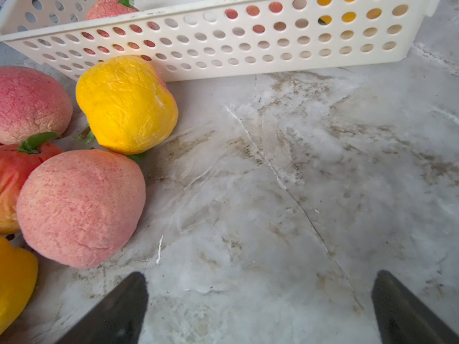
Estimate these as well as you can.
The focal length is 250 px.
Seen from the wrist camera, the pink peach located at column 20, row 100 is offset from the fingertips by 20.2 centimetres to the left.
For a straight-on approach to the white basket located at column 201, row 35, shift the end effector 4.3 centimetres to the left and 6.9 centimetres up.
Ignoring sideways offset, the white basket is ahead of the fingertips along the gripper's pointing direction by 12.8 centimetres.
